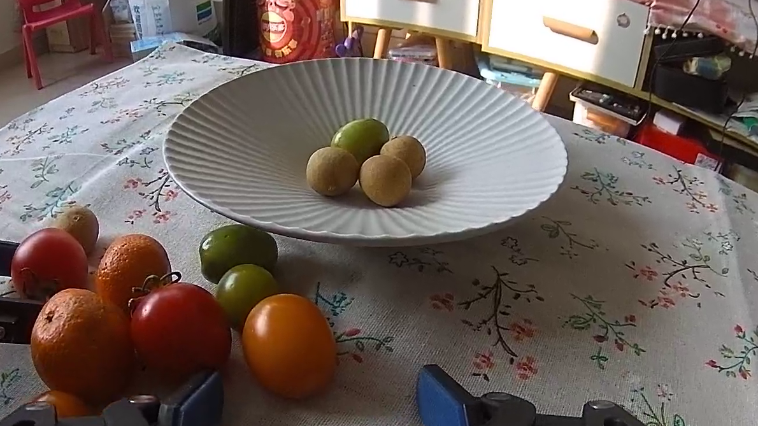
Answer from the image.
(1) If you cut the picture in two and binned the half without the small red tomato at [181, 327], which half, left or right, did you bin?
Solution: right
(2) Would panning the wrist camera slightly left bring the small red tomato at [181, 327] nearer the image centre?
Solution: yes
